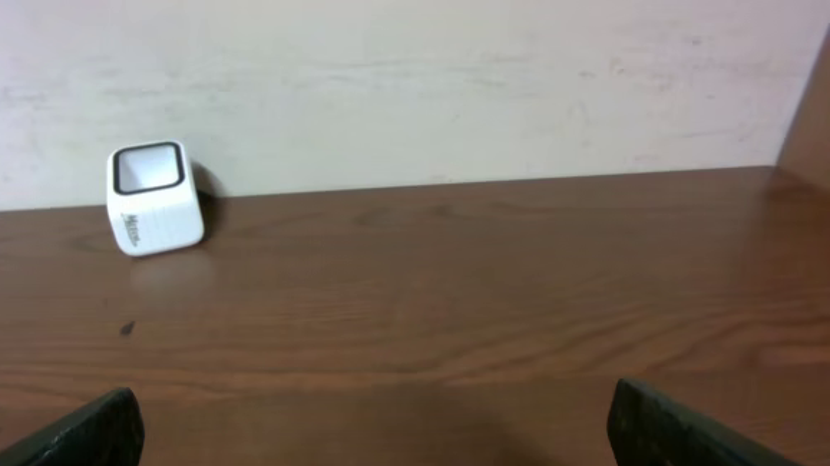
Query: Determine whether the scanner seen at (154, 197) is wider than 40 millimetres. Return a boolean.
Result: True
